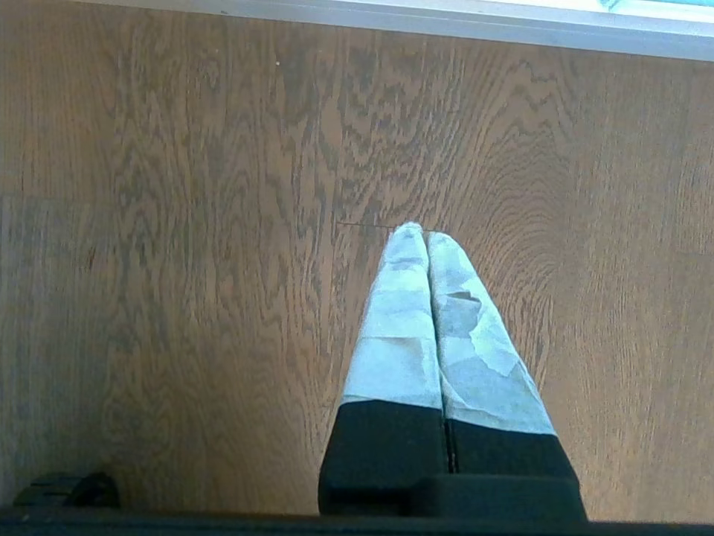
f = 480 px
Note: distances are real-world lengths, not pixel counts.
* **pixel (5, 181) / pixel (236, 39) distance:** 322 mm
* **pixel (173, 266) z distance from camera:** 583 mm
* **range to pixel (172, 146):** 571 mm
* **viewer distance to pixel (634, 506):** 596 mm
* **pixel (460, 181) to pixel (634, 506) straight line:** 476 mm
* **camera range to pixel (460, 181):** 565 mm
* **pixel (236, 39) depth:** 558 mm
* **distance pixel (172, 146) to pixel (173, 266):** 142 mm
